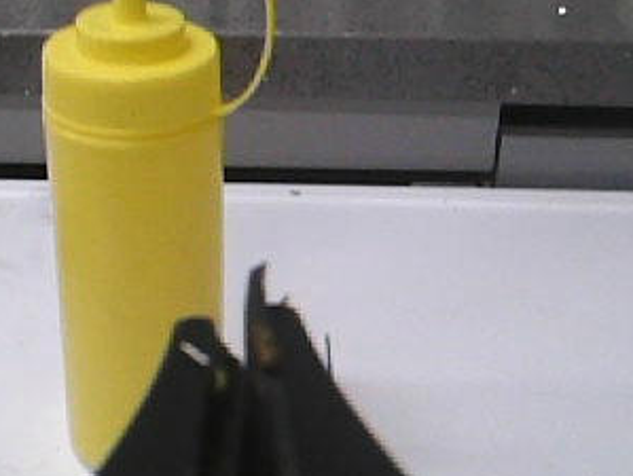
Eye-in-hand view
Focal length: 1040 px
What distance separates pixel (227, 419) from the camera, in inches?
3.6
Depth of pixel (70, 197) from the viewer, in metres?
0.346
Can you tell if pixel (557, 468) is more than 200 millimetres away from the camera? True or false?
true
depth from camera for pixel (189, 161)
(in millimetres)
347
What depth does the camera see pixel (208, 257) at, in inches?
14.8
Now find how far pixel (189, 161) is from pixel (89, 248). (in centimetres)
4.6
